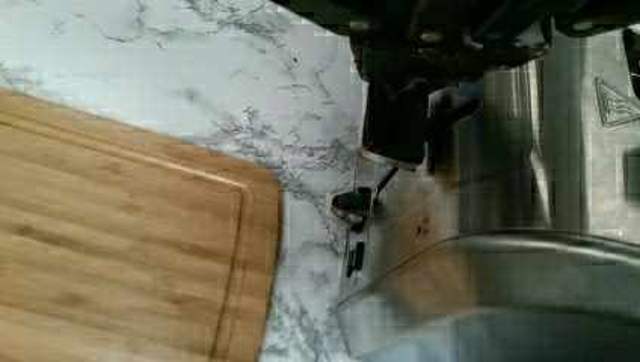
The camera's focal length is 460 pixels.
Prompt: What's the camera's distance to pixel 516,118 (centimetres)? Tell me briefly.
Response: Pixel 516,118 is at a depth of 16.8 cm.

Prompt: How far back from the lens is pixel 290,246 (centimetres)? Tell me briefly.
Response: From the viewpoint of this photo, pixel 290,246 is 31.7 cm away.

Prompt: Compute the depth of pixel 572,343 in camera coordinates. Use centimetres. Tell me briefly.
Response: The estimated depth of pixel 572,343 from the camera is 17.2 cm.

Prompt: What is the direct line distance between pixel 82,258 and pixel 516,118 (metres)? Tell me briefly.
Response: The distance of pixel 82,258 from pixel 516,118 is about 0.240 m.

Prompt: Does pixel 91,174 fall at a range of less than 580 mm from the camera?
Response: Yes

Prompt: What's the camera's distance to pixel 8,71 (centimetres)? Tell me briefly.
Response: The depth of pixel 8,71 is 32.5 cm.

